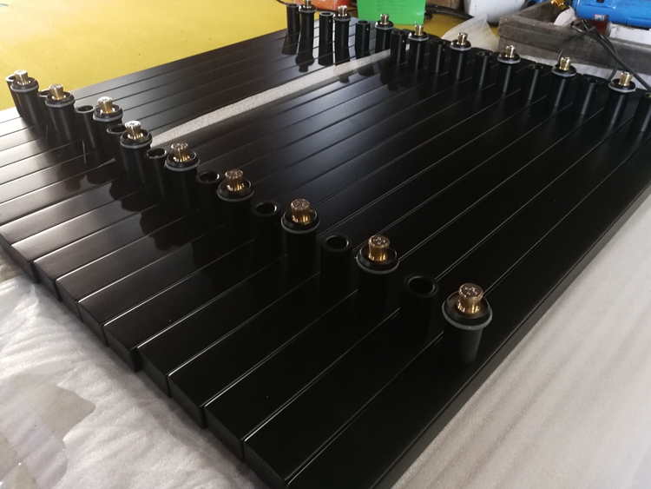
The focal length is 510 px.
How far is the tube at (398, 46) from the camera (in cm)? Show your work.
Opposite edges: (400, 29), (396, 64)
Real size ≈ 6.2 cm
Size in the image = √((400 − 396)² + (64 − 29)²) = 35 px
Distance from the camera = focal length × real size ÷ size in the image = 510 × 6.2 ÷ 35 = 90.3 cm
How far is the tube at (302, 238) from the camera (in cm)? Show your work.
Opposite edges: (300, 198), (300, 269)
Real size ≈ 6.3 cm
Size in the image = 269 − 198 = 71 px
Distance from the camera = focal length × real size ÷ size in the image = 510 × 6.3 ÷ 71 = 45.3 cm
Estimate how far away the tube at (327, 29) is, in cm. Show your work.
Opposite edges: (326, 11), (325, 44)
Real size ≈ 6.1 cm
Size in the image = √((326 − 325)² + (44 − 11)²) = 33 px
Distance from the camera = focal length × real size ÷ size in the image = 510 × 6.1 ÷ 33 = 94.3 cm
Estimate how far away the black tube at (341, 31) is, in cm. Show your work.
Opposite edges: (342, 5), (342, 50)
Real size ≈ 8.3 cm
Size in the image = 50 − 5 = 45 px
Distance from the camera = focal length × real size ÷ size in the image = 510 × 8.3 ÷ 45 = 94.1 cm
